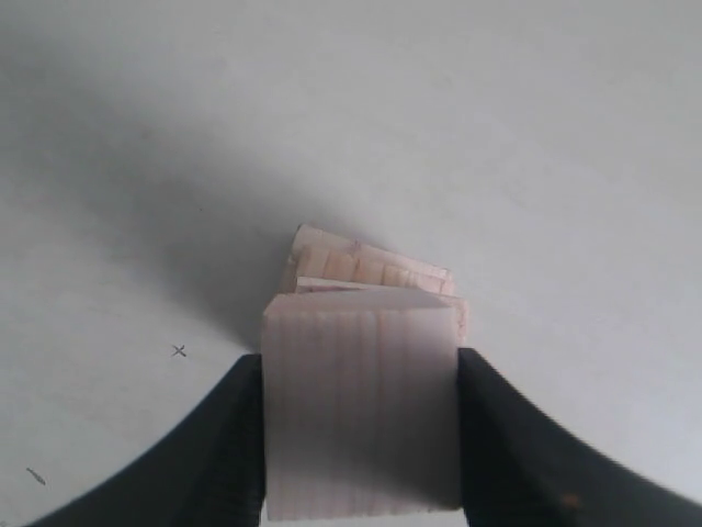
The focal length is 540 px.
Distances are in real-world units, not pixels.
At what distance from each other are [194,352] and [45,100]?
0.571 feet

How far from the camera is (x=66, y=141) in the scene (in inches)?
12.75

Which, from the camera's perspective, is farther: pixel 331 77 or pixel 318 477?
pixel 331 77

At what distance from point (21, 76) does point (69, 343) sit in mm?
160

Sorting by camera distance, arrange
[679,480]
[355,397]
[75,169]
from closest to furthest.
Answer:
[355,397]
[75,169]
[679,480]

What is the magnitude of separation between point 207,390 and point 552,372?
8.37 inches

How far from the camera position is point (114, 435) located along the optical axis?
1.044 ft

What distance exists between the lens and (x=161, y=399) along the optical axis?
321 millimetres

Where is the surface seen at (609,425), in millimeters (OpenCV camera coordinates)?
(163, 115, 343)

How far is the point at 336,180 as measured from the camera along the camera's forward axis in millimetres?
336

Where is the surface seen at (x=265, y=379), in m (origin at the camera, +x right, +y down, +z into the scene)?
(-0.016, 0.026, 0.105)

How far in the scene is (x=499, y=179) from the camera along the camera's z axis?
34.5cm

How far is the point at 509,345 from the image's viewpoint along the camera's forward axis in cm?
34.0

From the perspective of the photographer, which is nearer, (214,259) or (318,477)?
(318,477)

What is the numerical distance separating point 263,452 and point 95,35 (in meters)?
0.31

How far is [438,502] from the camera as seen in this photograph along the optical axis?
0.213ft

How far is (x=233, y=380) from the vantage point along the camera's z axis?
10.2 centimetres
